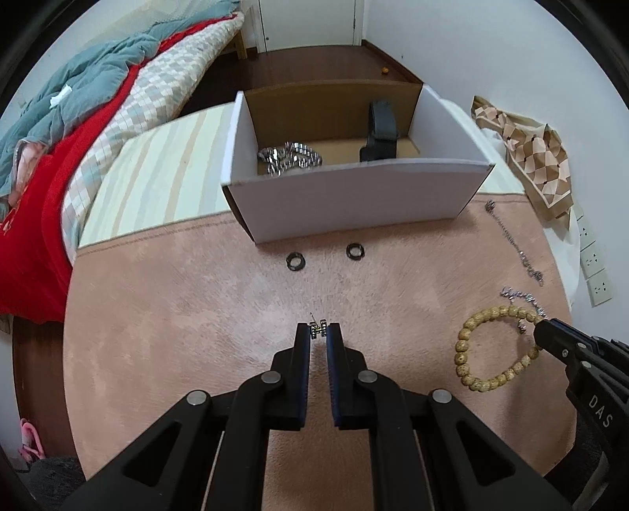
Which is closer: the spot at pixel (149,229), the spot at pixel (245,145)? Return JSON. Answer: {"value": "spot at pixel (245,145)"}
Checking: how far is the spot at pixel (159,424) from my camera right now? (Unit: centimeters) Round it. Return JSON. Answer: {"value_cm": 5}
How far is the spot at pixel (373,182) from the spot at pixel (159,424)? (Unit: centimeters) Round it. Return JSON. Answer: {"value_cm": 16}
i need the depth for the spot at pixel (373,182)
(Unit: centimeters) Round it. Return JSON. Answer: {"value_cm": 14}
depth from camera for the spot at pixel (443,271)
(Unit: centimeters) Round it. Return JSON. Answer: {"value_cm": 17}
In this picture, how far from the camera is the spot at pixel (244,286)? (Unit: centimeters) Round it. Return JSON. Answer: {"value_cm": 17}
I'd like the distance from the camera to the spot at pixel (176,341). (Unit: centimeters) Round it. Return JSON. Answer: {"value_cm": 16}
